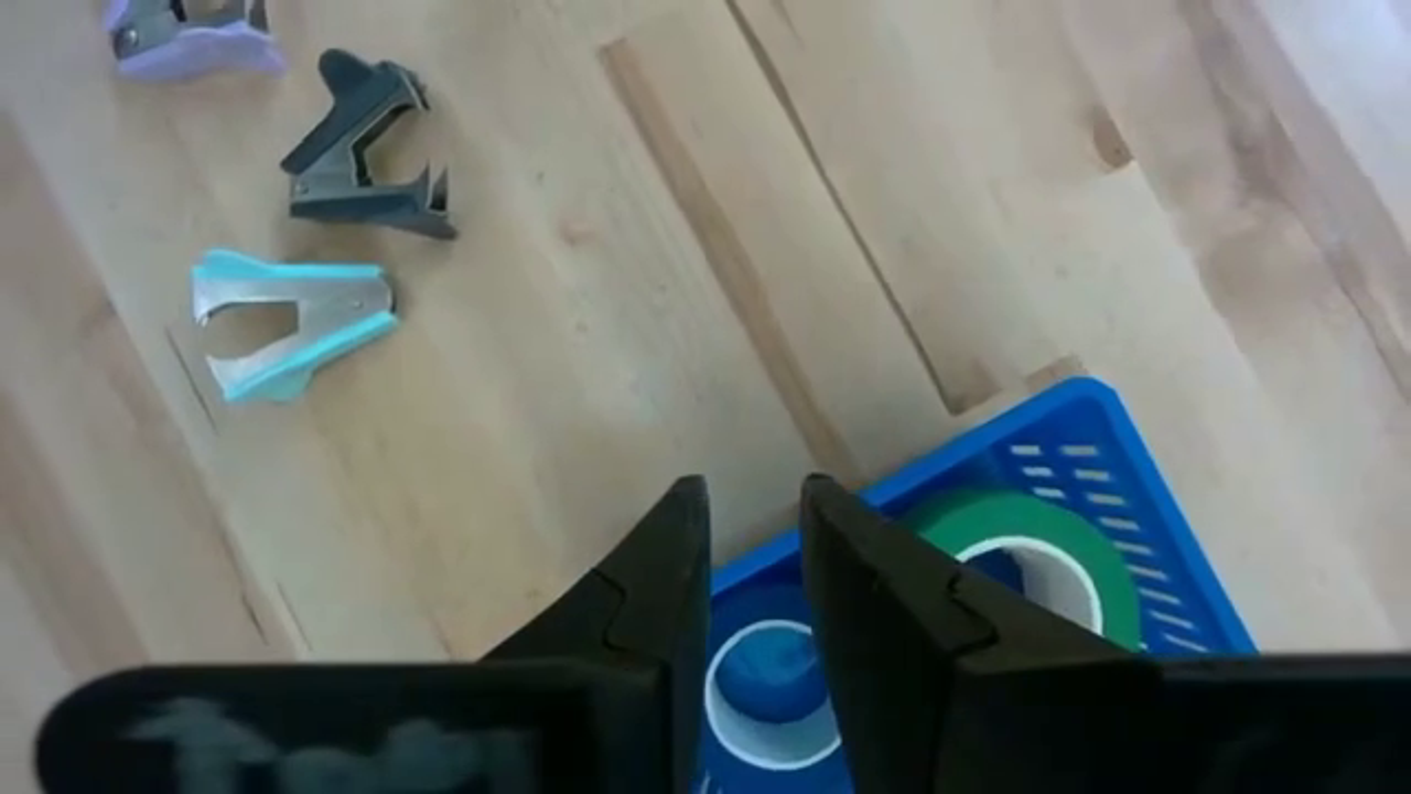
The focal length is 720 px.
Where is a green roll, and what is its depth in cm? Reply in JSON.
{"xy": [973, 526], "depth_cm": 17.9}
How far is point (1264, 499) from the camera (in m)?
0.222
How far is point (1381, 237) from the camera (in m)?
0.218
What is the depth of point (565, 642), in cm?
6.0
